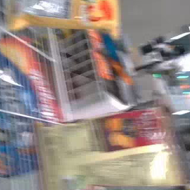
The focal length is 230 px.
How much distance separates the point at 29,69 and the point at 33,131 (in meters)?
0.130

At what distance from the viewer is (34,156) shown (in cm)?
44.7

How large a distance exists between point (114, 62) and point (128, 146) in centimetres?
130.9

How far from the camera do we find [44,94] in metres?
0.491

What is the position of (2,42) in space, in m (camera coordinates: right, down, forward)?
(-0.179, -0.102, 0.443)

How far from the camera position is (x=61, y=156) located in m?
0.366

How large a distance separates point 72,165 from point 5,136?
0.161 metres

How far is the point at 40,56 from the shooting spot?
20.25 inches

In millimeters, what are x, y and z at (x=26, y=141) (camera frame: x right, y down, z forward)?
(-136, 93, 445)

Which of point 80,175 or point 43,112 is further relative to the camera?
point 43,112

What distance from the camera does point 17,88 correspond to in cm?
44.9

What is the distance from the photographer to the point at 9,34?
442mm

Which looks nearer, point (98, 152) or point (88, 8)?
point (98, 152)

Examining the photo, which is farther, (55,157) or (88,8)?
(88,8)

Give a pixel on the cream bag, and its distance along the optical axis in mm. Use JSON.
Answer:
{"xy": [123, 155], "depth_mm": 373}

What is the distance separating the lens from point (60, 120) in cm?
50.7

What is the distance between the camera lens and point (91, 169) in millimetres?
358

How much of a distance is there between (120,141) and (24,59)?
256 millimetres
